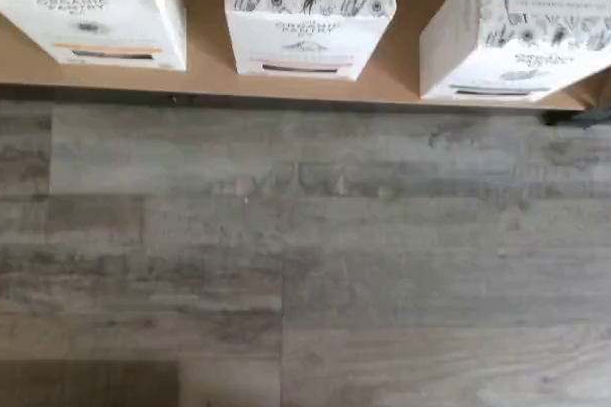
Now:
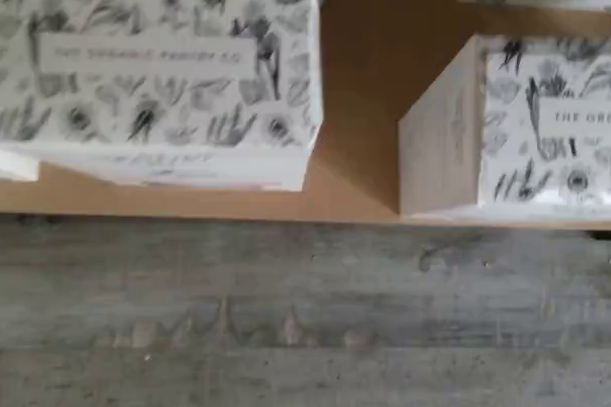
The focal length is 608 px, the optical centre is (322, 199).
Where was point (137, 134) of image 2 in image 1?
[305, 8]
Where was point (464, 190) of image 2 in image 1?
[470, 45]
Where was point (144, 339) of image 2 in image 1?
[243, 189]
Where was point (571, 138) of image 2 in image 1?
[524, 13]
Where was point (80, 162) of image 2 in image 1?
[256, 34]
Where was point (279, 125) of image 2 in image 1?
[377, 4]
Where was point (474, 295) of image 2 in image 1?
[465, 163]
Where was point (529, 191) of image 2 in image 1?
[503, 40]
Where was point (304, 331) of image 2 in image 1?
[351, 186]
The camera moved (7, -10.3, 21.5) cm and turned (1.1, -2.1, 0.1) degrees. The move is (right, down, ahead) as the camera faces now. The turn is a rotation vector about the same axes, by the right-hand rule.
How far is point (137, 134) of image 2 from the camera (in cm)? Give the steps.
In image 1: (305, 8)
Lens distortion: small
Without the rotation = (305, 8) rotated by (-1.1, 2.1, -0.1) degrees = (327, 21)
Disparity in x = 327 - 137 = 190 px
Pixels from centre = 327 - 322 = 5 px
Depth = (focal length · move right - pixels from centre · move ahead) / disparity = (608 · 7 - 5 · 21.5) / 190 = (4256 - 107.5) / 190 = 4148.5 / 190 = 21.8 cm
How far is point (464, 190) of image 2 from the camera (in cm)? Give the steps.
In image 1: (470, 45)
Lens distortion: small
Without the rotation = (470, 45) rotated by (-1.1, 2.1, -0.1) degrees = (493, 56)
Disparity in y = 56 - 190 = -134 px
Pixels from centre = 56 - 199 = -143 px
Depth = (focal length · move down - pixels from centre · move ahead) / disparity = (608 · (-10.3) - (-143) · 21.5) / (-134) = (-6262.4 - (-3074.5)) / (-134) = -3187.9 / (-134) = 23.8 cm
